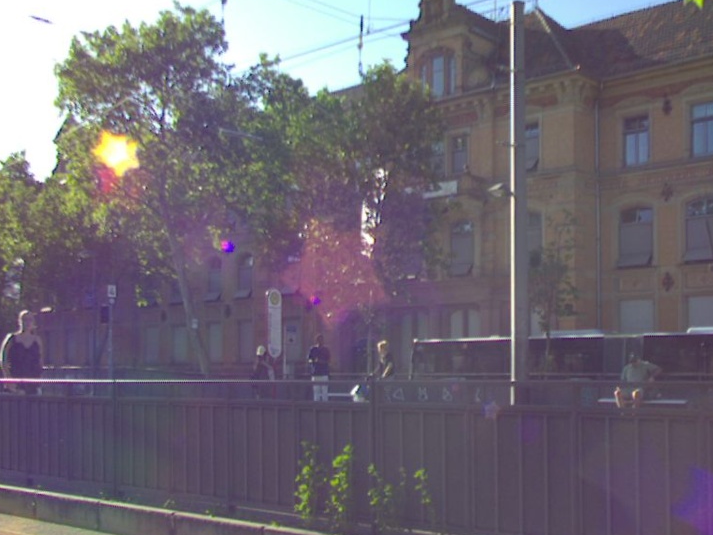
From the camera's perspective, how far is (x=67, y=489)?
333 inches

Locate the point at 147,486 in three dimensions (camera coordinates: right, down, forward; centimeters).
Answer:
(-160, 164, 766)

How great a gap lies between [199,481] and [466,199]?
39980mm

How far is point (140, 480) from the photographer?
25.1 feet

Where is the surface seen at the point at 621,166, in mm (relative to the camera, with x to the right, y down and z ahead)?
(12040, -4430, 45053)

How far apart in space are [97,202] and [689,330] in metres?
24.2

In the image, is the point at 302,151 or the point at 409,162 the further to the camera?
the point at 302,151

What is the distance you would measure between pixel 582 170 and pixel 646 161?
9.24ft

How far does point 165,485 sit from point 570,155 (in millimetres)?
38939

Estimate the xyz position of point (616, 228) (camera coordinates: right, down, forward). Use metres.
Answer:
(11.75, -1.68, 44.80)

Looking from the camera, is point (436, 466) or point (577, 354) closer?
point (436, 466)

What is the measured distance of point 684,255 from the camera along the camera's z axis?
42.4 m

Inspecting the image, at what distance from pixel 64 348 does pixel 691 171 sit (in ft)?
158

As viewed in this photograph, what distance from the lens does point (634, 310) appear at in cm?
4394

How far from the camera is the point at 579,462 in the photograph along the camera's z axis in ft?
16.3

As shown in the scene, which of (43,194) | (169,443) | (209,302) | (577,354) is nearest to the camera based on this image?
(169,443)

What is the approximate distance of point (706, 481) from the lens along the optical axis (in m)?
4.55

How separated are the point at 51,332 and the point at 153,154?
37227mm

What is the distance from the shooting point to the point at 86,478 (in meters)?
8.22

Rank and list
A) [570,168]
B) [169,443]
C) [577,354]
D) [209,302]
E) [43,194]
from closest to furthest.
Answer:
[169,443] < [577,354] < [570,168] < [43,194] < [209,302]

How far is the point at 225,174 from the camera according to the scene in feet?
130

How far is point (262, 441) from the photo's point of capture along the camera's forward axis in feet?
22.2

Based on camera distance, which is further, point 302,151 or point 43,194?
point 43,194
